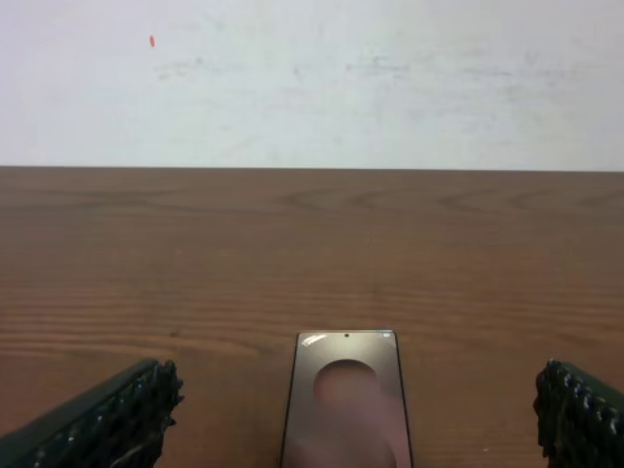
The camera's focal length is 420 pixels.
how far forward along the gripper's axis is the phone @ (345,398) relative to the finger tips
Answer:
About 13.8 centimeters.
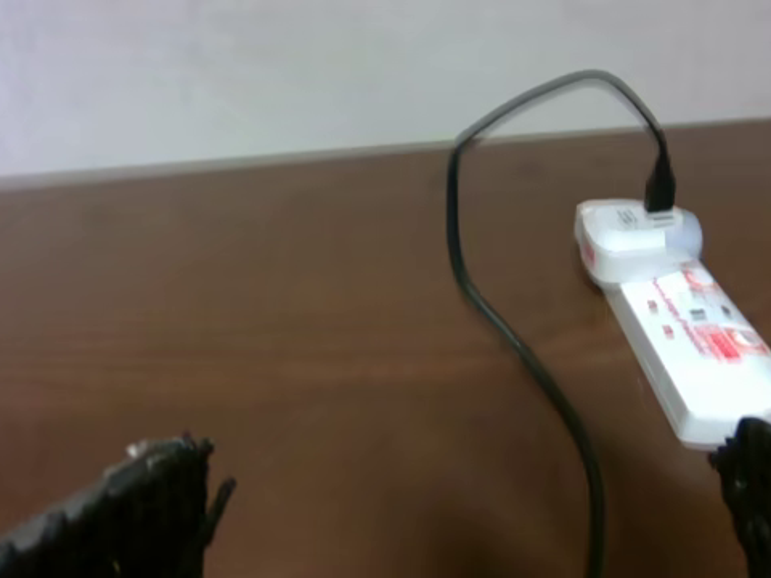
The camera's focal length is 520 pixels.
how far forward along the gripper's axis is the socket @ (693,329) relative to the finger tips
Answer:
About 17.8 centimeters.
